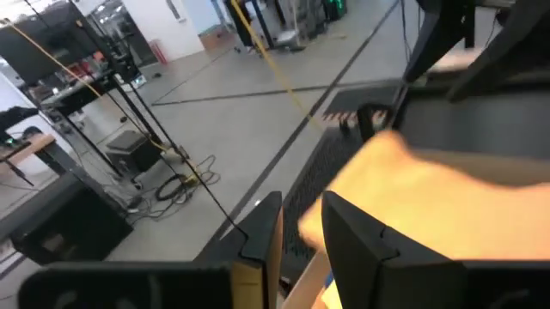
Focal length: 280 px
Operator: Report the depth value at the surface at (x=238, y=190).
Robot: 200.3 cm
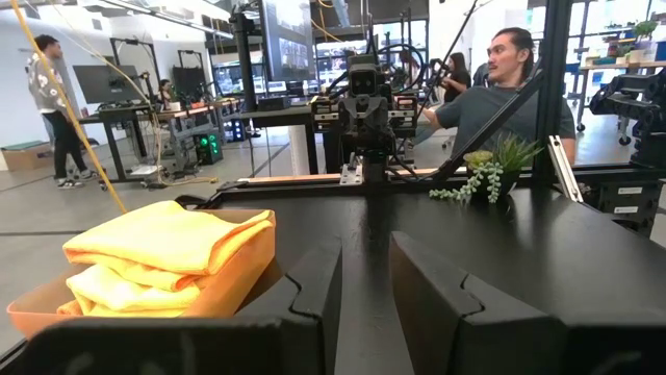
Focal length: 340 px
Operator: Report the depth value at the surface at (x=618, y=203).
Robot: 70.6 cm
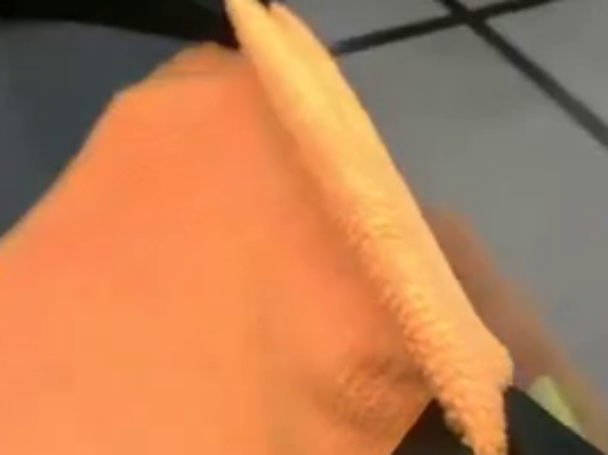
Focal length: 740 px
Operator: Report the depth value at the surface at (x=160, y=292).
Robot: 17.2 cm
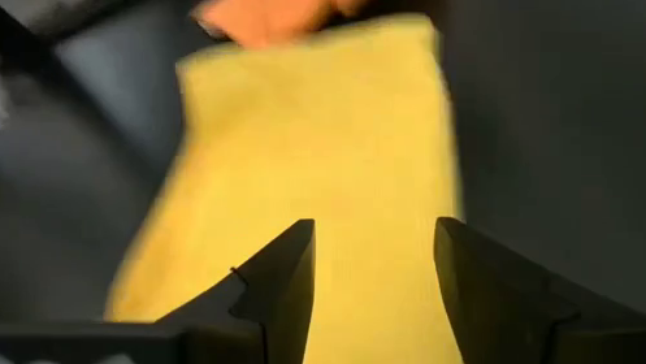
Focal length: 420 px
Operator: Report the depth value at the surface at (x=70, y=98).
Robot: 39.8 cm
